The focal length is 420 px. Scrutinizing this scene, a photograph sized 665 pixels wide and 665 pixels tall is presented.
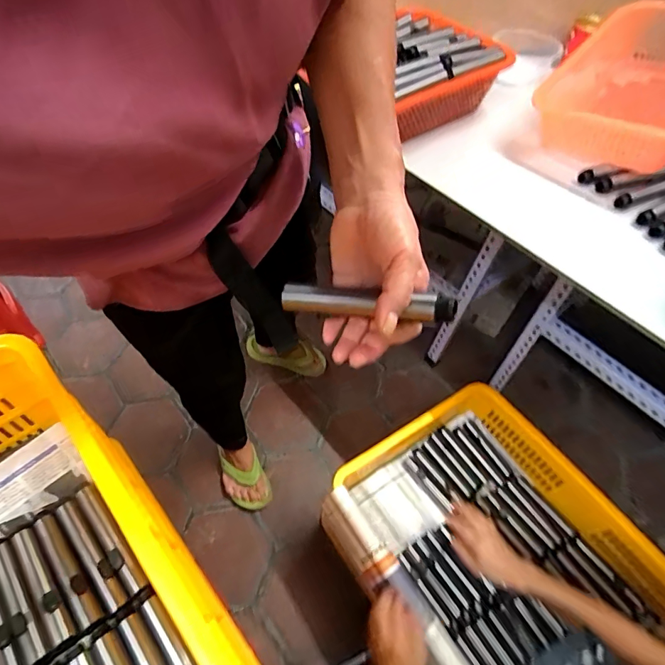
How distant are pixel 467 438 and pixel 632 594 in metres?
0.381

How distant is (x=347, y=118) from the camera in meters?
0.341

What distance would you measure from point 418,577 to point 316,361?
2.098 ft

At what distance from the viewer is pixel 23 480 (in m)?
0.455

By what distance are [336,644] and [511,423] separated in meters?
0.597

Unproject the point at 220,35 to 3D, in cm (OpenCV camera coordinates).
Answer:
(-6.1, -15.6, 23.0)

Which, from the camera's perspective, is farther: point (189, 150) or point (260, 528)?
point (260, 528)

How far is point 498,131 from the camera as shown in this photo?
999mm

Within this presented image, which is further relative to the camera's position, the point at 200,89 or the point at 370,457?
the point at 370,457

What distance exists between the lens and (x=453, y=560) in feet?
2.724

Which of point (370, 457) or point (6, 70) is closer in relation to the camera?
point (6, 70)

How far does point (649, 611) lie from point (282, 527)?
2.373ft

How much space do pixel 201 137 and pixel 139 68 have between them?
53mm

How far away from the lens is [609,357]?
3.129 ft

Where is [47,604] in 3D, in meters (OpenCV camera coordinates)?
(-0.298, 0.285, 0.393)

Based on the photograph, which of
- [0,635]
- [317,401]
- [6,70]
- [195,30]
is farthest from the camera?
[317,401]

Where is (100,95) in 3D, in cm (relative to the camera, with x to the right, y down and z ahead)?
(-11.4, -11.4, 20.2)

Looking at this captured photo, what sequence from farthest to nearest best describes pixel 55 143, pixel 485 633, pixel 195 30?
pixel 485 633, pixel 195 30, pixel 55 143

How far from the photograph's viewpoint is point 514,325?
1.503 meters

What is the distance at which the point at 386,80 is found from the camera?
340 millimetres

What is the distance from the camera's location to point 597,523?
84.3cm

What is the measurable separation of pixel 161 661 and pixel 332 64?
56.5 centimetres

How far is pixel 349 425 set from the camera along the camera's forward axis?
1211 mm
